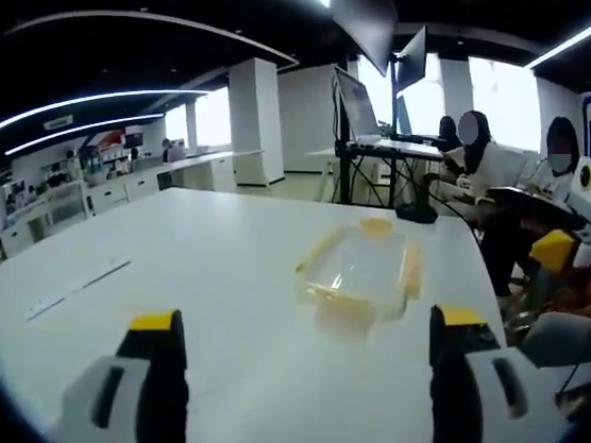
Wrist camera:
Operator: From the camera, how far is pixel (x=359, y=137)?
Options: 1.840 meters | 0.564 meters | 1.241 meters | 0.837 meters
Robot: 0.564 meters
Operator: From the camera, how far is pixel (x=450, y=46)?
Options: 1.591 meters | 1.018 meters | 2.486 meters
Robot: 2.486 meters
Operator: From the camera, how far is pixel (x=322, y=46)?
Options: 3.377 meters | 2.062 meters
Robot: 3.377 meters
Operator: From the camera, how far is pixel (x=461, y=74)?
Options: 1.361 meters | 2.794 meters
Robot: 2.794 meters
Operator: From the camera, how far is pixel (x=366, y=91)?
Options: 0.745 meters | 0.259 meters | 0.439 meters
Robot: 0.745 meters
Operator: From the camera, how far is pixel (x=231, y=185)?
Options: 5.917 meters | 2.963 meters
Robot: 2.963 meters
